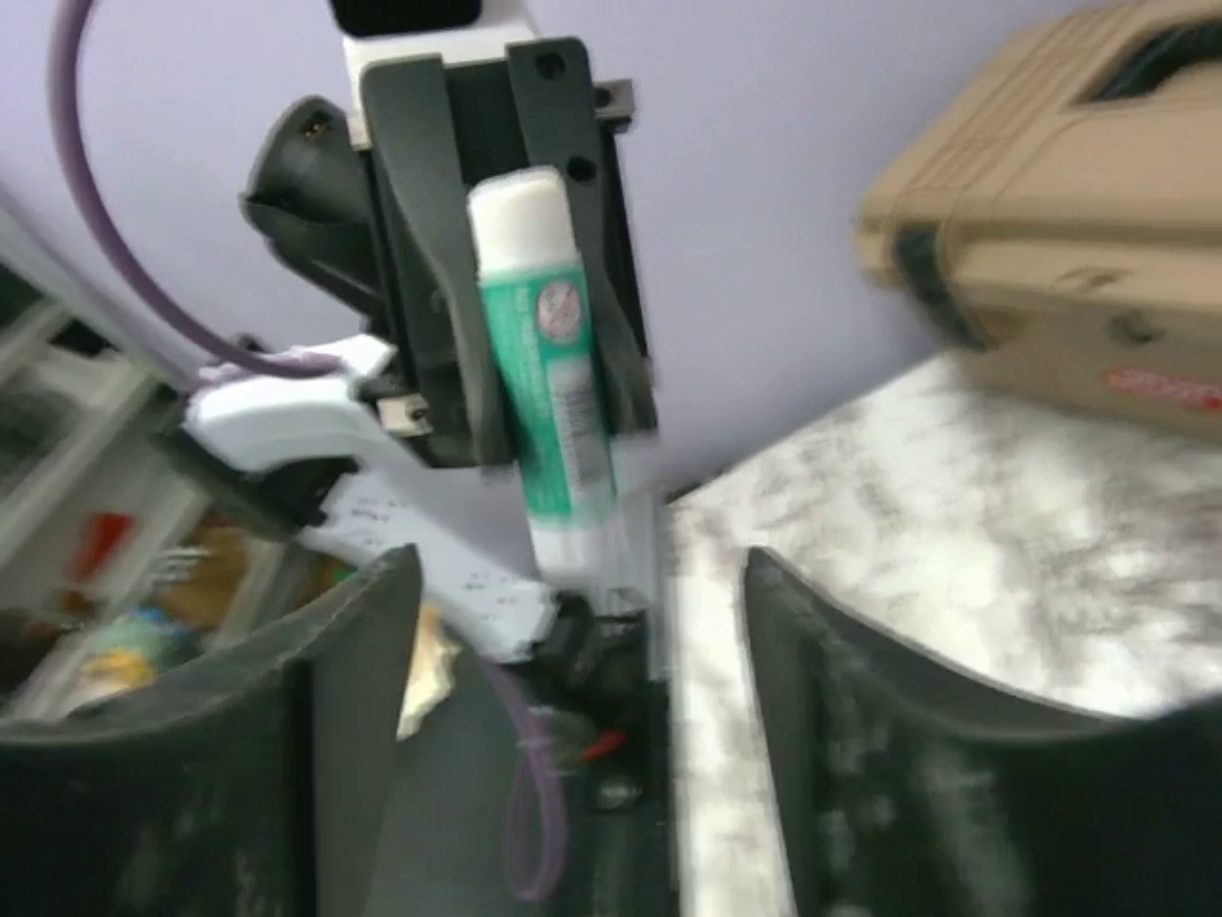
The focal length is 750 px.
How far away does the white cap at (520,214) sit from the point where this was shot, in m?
about 0.130 meters

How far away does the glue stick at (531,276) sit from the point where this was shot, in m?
about 0.132 meters

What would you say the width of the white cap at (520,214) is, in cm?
about 1.8 centimeters

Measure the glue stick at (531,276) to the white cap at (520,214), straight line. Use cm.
about 1.1 centimeters

